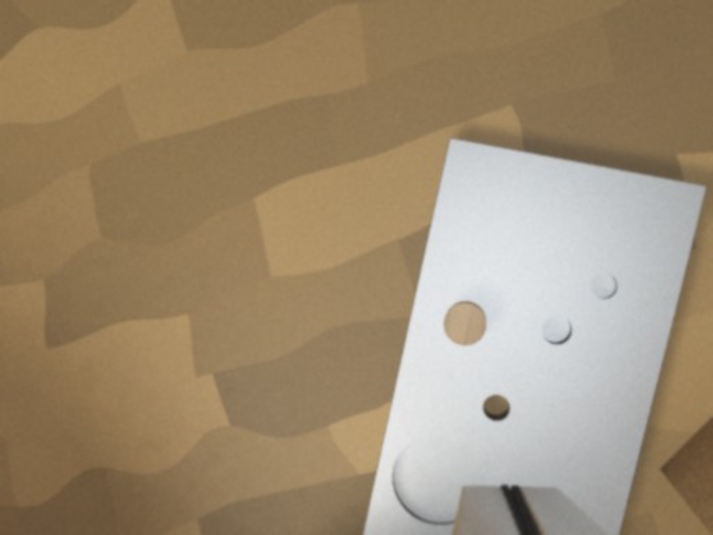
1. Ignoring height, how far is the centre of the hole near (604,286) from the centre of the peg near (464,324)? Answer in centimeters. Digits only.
5.1
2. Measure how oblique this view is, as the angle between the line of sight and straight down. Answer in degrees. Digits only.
11
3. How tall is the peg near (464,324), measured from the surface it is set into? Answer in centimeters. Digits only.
1.1
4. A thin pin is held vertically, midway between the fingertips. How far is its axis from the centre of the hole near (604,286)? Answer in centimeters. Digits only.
4.8
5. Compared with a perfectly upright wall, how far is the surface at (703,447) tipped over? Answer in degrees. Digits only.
0
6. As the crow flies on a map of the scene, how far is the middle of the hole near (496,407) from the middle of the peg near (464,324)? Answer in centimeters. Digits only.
3.4
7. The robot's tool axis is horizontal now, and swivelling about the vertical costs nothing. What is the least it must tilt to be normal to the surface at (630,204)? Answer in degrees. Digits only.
90
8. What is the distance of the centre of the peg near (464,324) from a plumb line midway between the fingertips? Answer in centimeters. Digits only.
1.7
